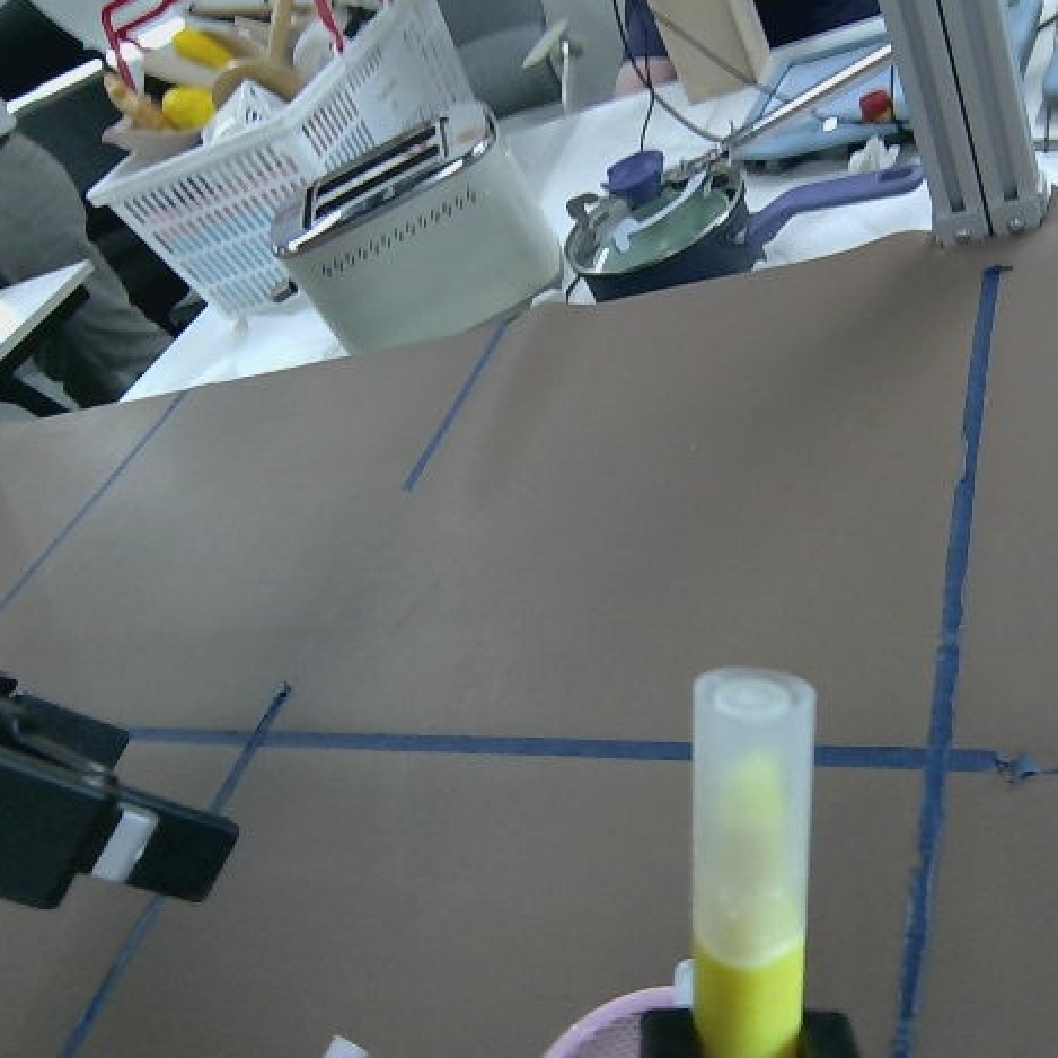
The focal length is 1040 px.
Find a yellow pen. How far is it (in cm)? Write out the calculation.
Position in the image: (754, 718)
Edges: (692, 861), (807, 866)
Apparent size = √((807 - 692)² + (866 - 861)²) = 115 px
Actual size ≈ 1.5 cm
Depth = focal length · actual size / apparent size = 1040 · 1.5 / 115 = 13.6 cm
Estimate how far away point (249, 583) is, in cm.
74.8
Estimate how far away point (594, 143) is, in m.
1.363
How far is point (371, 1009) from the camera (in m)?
0.452
